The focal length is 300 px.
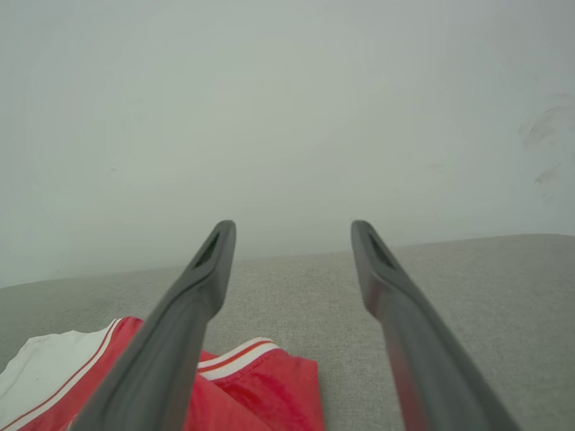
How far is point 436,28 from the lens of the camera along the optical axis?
1.504ft

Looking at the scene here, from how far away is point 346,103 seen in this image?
0.516m

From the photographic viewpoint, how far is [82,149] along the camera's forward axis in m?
0.606

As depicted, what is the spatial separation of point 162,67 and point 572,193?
2.630ft

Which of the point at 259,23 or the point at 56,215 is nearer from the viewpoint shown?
the point at 259,23

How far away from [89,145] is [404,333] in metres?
0.712

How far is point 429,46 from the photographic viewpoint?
1.540 feet

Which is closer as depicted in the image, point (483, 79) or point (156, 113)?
point (483, 79)

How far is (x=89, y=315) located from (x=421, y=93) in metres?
0.617

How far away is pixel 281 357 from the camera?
225 millimetres

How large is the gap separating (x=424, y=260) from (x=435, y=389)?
35.6 centimetres

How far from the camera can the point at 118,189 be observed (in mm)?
631

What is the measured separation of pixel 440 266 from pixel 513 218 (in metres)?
0.323

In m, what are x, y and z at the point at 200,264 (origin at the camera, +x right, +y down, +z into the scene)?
(-0.026, 0.015, 0.088)

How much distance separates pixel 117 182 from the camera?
62.5 cm

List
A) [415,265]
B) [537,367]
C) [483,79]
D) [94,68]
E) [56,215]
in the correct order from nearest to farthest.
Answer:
[537,367], [415,265], [483,79], [94,68], [56,215]

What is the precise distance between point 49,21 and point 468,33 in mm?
741

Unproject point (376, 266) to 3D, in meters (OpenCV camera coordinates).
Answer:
(0.025, 0.014, 0.083)

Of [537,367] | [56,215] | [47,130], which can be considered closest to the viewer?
[537,367]

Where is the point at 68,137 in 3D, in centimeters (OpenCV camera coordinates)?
(-45.8, -16.2, 59.9)

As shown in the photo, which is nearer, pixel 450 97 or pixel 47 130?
pixel 450 97

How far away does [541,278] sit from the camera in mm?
308

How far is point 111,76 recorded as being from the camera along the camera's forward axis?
1.784 feet
